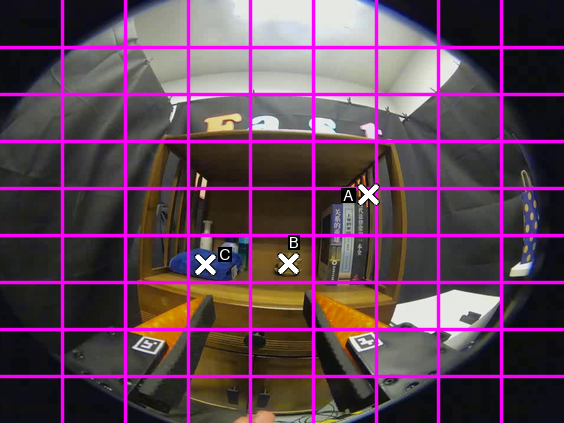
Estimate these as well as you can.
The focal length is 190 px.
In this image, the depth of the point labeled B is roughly 57.3 centimetres.
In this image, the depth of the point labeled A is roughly 53.2 centimetres.
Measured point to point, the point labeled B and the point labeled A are 34.0 centimetres apart.
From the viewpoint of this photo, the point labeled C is 43.2 centimetres away.
